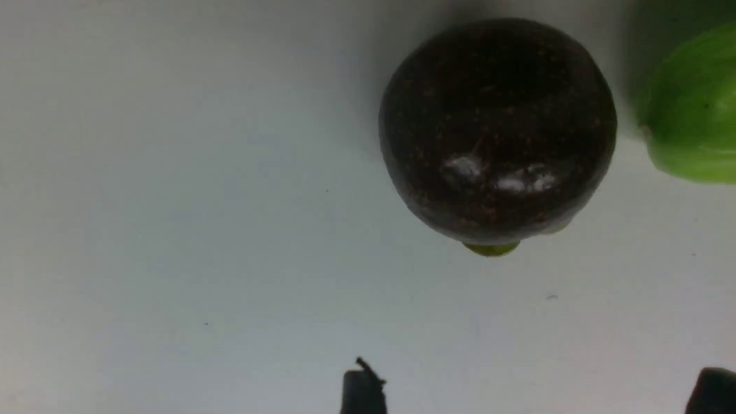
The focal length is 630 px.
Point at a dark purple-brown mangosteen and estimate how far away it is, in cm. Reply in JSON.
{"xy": [496, 131], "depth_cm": 16.2}
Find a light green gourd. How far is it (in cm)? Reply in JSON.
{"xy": [691, 110], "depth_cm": 18.3}
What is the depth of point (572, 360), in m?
0.23
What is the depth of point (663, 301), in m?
0.23
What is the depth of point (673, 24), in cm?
20.8
